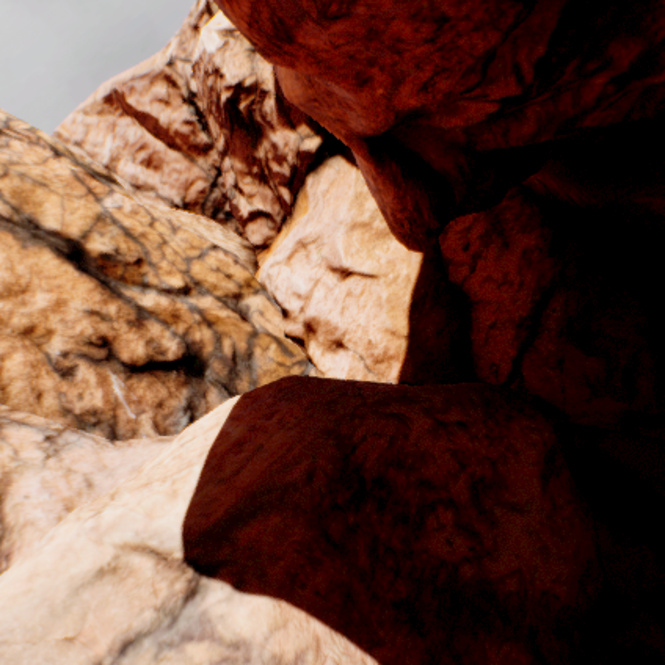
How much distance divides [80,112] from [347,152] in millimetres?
26159

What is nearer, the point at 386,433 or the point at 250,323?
the point at 386,433

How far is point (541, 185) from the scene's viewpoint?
50.7 feet

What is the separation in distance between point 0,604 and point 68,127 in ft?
142

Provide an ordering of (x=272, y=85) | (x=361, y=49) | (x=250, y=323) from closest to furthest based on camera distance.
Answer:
(x=361, y=49) < (x=250, y=323) < (x=272, y=85)

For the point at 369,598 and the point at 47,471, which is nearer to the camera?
the point at 369,598

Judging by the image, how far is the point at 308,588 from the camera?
2.62m

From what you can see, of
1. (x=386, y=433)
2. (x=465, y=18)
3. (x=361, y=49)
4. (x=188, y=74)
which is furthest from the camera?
(x=188, y=74)

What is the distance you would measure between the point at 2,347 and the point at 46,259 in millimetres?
3698

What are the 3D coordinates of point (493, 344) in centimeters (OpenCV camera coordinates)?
(565, 47, 1752)

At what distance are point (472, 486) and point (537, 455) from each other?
0.75 metres

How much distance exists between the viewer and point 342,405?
3.40 metres

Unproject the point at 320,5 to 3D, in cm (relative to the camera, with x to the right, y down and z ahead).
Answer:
(-7, -216, 353)

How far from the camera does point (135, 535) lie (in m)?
2.92

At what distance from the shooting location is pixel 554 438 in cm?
421

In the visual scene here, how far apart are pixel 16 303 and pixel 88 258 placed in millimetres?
3115

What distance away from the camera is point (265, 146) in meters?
23.4

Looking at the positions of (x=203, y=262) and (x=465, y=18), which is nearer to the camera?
(x=465, y=18)

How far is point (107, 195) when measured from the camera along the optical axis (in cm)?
1985

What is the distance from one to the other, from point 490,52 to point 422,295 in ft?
46.1

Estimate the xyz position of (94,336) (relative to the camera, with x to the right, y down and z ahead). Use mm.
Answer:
(-7403, 185, 15817)

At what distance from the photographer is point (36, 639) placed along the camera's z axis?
2.37 m

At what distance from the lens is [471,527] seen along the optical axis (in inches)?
140
